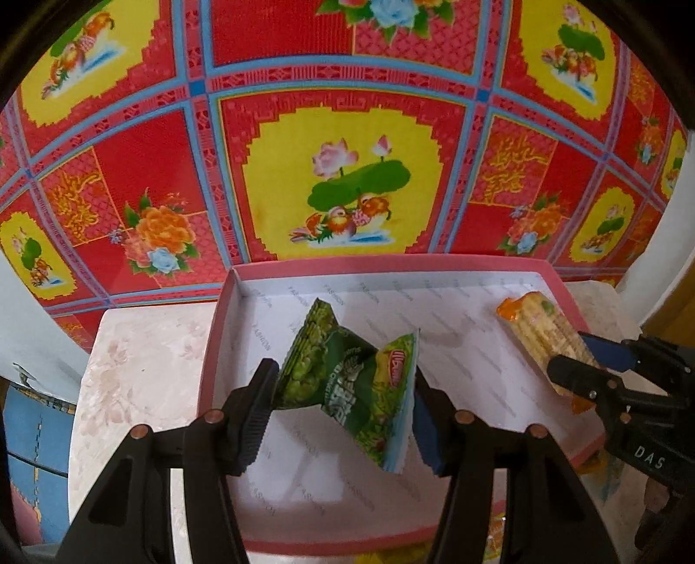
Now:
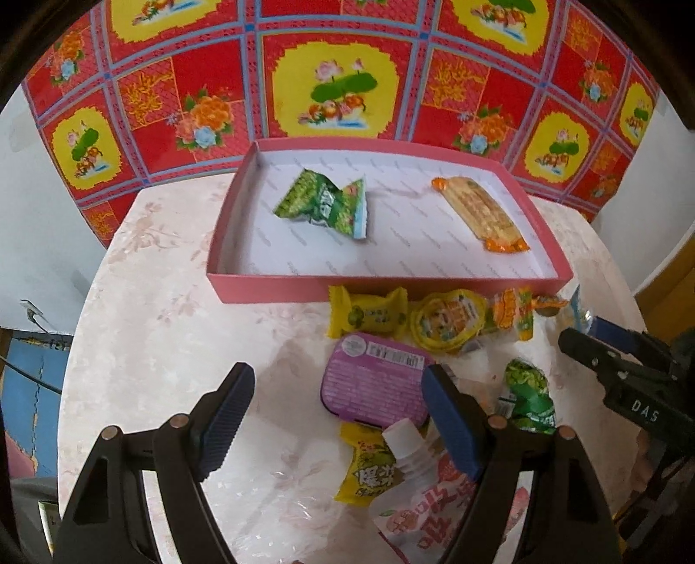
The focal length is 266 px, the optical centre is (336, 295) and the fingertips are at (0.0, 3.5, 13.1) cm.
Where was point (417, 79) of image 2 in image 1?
[468, 166]
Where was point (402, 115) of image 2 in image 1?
[441, 220]
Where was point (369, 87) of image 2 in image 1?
[397, 184]
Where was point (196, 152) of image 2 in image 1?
[158, 277]
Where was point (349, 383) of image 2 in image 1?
out of view
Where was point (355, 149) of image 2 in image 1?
[376, 271]
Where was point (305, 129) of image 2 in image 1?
[302, 249]
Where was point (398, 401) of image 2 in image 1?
out of view
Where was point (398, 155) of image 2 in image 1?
[431, 273]
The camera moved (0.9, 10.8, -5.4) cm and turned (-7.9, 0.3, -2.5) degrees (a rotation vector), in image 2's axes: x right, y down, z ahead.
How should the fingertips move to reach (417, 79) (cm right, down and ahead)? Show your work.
In image 1: (468, 166)
Lens distortion: too large to triangulate
Depth by eye: about 17.8 cm
Right of the camera: about 7.6 cm
Down from the camera: about -20.2 cm
Offset = (right, down, depth) - fingertips = (7.6, -20.2, 17.8) - (0.0, 3.5, 13.1) = (7.6, -23.7, 4.7) cm
Would the fingertips close on that exact spot? no
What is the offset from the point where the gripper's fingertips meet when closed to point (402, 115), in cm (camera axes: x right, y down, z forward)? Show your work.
In image 1: (441, 220)
Lens distortion: too large to triangulate
Depth by eye: about 21.4 cm
Right of the camera: about 6.5 cm
Down from the camera: about -17.9 cm
Offset = (right, down, depth) - fingertips = (6.5, -17.9, 21.4) - (0.0, 3.5, 13.1) = (6.5, -21.4, 8.3) cm
Would the fingertips close on that exact spot? no
